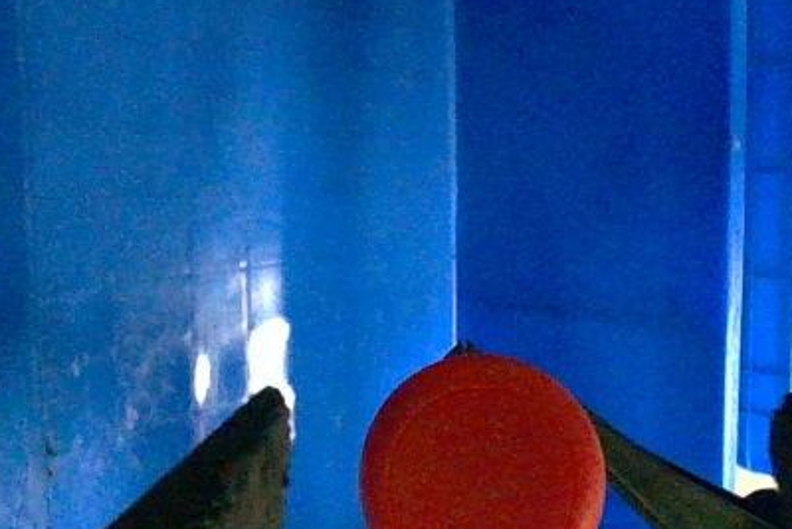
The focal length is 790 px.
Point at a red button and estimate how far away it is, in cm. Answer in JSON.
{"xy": [482, 462], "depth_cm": 12.2}
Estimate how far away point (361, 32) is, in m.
0.41
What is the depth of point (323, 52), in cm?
38.9
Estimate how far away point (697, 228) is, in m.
0.38
